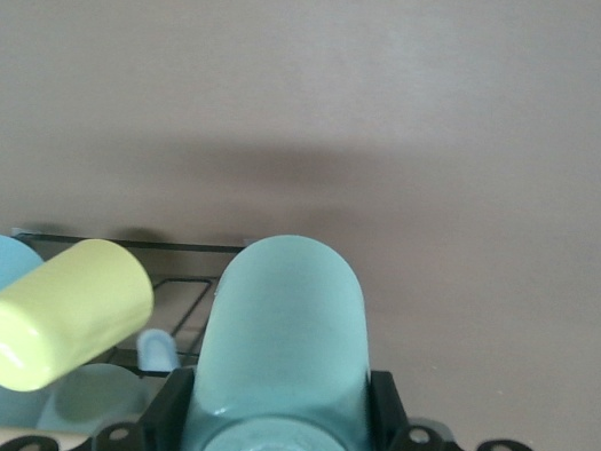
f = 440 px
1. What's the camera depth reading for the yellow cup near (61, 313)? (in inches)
about 9.8 in
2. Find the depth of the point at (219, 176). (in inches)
about 14.7 in
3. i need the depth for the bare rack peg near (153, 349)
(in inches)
about 14.0 in
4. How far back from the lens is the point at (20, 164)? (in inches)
about 15.1 in
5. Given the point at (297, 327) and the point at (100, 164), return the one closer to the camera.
the point at (297, 327)
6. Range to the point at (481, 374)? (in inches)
about 16.0 in
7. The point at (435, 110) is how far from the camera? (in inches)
about 13.7 in
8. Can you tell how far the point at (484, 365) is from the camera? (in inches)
about 15.9 in
